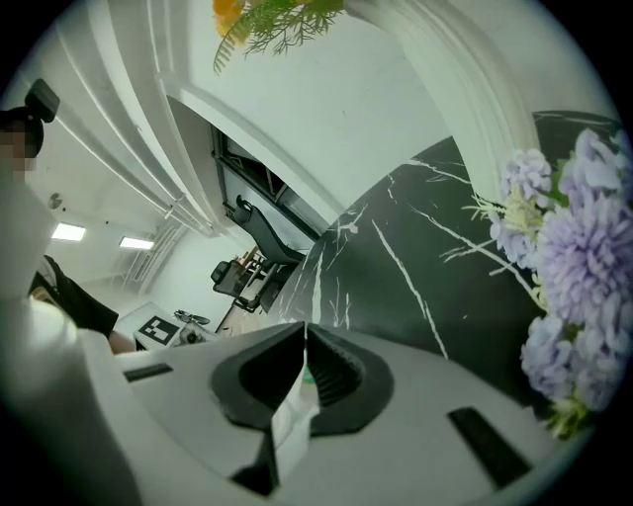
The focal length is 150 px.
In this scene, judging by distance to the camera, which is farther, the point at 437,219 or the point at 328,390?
the point at 437,219

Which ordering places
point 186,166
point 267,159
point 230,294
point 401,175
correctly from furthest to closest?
point 230,294
point 186,166
point 267,159
point 401,175

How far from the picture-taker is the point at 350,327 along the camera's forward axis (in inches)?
6.46

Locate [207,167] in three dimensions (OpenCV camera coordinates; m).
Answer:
(-1.158, -0.954, 1.350)

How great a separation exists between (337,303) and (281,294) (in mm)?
225

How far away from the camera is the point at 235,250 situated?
3761 millimetres

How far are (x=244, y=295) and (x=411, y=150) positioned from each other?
1809 millimetres

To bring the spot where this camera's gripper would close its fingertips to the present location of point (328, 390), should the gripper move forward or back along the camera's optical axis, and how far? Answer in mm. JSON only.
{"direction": "back", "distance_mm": 32}

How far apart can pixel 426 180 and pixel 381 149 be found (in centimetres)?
21.3

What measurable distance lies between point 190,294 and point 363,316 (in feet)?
15.39

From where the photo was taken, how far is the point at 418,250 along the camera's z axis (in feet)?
0.51

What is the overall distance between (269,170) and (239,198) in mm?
628

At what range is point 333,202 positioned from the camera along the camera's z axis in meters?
0.65

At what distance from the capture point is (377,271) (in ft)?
0.62

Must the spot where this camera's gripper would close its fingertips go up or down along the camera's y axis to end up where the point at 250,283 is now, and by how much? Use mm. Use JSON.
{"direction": "down", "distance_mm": 258}

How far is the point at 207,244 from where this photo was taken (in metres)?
3.55

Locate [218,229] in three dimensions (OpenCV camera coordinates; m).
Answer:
(-2.493, -0.609, 3.648)

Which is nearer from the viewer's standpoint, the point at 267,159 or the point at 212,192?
the point at 267,159

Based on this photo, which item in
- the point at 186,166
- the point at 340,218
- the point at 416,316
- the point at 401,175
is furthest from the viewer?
the point at 186,166

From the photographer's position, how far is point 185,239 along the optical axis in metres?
3.38

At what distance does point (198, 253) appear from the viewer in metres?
3.46

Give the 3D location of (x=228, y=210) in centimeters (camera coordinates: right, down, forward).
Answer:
(-184.2, -93.6, 307.9)

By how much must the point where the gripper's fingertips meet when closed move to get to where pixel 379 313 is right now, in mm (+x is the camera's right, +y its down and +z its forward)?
(82, 14, 41)

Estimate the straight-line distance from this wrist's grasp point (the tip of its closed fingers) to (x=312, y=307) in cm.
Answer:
15.0

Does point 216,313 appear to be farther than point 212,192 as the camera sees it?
Yes

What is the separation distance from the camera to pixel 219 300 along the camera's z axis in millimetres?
3526

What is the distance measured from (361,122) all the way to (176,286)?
496.0 centimetres
